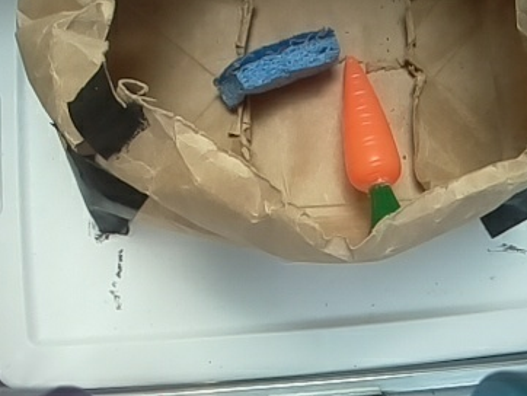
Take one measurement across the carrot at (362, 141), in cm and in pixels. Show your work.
Actual size ≈ 2.6 cm
Edge pixels: (344, 147), (390, 133)
Apparent size = √((390 - 344)² + (147 - 133)²) = 48 px
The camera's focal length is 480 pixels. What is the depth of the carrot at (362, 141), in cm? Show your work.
Depth = focal length · actual size / apparent size = 480 · 2.6 / 48 = 26.0 cm
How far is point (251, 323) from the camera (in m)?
0.290
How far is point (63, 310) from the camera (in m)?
0.295
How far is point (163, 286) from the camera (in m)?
0.294
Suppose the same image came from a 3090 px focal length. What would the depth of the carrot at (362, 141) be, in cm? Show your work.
Depth = focal length · actual size / apparent size = 3090 · 2.6 / 48 = 167.4 cm
